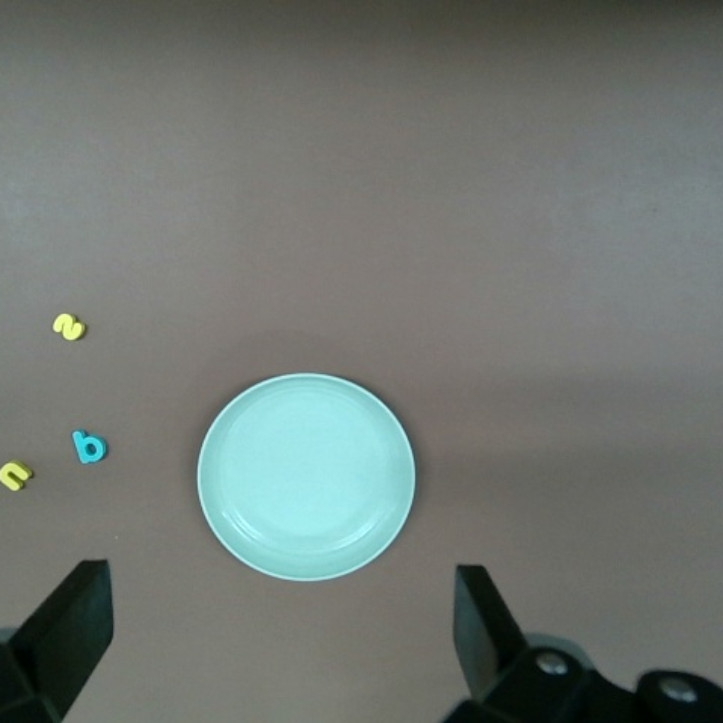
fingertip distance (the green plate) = 392 mm
